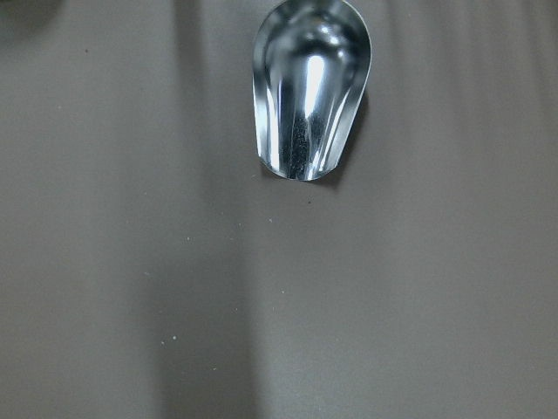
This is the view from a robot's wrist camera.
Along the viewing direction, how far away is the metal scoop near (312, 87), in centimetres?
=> 34.1 centimetres
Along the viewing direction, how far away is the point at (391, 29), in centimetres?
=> 36.7 centimetres
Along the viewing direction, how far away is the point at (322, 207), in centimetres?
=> 35.7 centimetres
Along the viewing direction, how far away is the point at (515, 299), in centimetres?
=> 34.4 centimetres
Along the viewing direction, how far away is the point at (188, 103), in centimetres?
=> 36.8 centimetres
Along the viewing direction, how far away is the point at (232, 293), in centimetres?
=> 35.3 centimetres
